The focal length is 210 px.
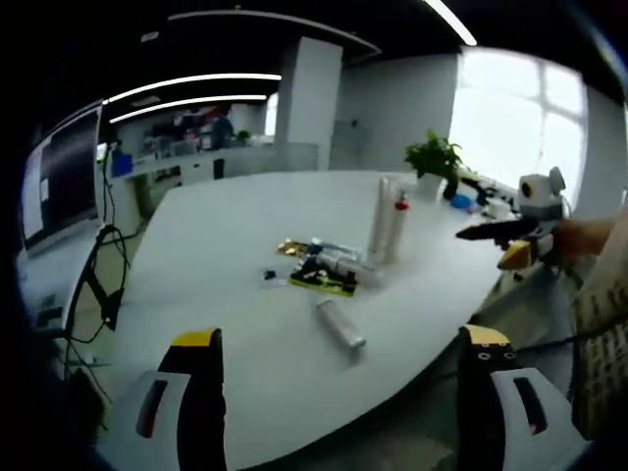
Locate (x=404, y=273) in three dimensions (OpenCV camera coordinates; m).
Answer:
(0.147, 0.067, 0.418)

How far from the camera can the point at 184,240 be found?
43.2 cm

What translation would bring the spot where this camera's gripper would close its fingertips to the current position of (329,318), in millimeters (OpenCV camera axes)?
(-5, 53, 144)

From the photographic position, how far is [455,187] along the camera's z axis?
0.993 m

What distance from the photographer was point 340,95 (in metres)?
3.122

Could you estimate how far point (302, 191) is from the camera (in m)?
0.856

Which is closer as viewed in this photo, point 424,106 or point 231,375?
point 231,375

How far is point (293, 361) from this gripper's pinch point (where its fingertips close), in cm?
15.2

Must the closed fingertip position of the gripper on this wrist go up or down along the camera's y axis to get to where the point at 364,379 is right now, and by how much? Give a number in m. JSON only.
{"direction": "down", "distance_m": 0.118}

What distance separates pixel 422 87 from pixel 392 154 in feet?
3.666

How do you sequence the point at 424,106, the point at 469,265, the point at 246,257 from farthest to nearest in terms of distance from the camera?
1. the point at 424,106
2. the point at 469,265
3. the point at 246,257

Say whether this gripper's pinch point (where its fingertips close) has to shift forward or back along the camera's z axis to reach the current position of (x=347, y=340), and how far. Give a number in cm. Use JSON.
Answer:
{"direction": "forward", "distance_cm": 11.3}

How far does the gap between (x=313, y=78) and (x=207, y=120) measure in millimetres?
2967

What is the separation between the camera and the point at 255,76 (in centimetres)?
331.4

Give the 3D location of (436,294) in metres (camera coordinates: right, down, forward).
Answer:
(0.197, 0.103, 0.361)

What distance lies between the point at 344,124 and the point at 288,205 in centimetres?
318.0

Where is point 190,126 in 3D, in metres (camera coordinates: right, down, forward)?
(-3.248, -2.607, 3.322)

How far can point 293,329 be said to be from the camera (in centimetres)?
27.4

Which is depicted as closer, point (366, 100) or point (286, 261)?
point (286, 261)

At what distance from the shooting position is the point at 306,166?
204.9 cm

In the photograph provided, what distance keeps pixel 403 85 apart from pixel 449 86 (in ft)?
2.325

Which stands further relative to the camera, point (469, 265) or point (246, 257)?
point (469, 265)

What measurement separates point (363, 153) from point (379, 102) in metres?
0.901

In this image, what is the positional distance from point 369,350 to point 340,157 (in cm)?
365.1

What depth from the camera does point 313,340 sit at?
0.260 meters

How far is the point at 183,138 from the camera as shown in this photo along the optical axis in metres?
3.356

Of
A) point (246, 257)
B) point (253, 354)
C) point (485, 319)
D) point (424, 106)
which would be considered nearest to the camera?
point (253, 354)
